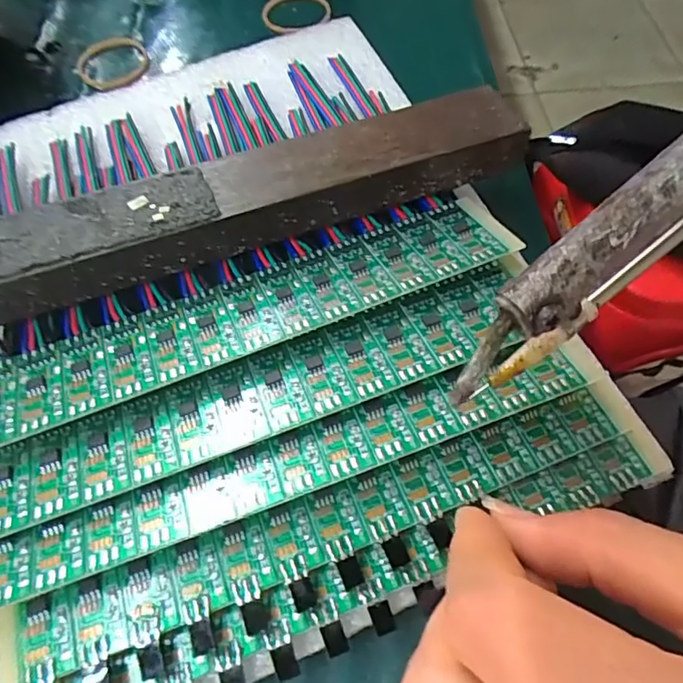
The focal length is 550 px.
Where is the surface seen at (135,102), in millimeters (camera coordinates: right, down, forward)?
(-85, -99, 228)

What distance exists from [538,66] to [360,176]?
1534mm

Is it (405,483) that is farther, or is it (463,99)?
(463,99)

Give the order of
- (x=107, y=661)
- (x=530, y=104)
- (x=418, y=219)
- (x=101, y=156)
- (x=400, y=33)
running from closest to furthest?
(x=107, y=661), (x=418, y=219), (x=101, y=156), (x=400, y=33), (x=530, y=104)

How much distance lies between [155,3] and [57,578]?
10.94 inches

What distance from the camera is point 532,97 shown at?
138.2 centimetres

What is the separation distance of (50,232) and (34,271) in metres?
0.014

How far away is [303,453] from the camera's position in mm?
143

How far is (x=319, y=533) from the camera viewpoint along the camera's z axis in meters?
0.139

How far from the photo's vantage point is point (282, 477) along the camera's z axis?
139 millimetres

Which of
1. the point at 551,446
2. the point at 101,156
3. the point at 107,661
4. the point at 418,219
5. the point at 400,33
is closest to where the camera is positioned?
the point at 107,661

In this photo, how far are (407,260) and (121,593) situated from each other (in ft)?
0.389

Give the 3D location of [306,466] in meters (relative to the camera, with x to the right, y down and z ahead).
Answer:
(-0.009, 0.032, 0.140)

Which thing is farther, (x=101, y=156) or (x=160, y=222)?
(x=101, y=156)

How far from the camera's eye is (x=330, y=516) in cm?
14.1

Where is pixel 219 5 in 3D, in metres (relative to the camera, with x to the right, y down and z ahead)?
(-0.080, -0.220, 0.361)

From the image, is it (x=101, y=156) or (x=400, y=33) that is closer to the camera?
(x=101, y=156)

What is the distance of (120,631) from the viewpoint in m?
0.129

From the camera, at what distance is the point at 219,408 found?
149 millimetres

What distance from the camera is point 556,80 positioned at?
1408mm

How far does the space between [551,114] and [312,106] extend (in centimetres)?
140.0

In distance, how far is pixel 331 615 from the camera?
13.2 cm

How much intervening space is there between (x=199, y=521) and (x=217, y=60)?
0.196 m
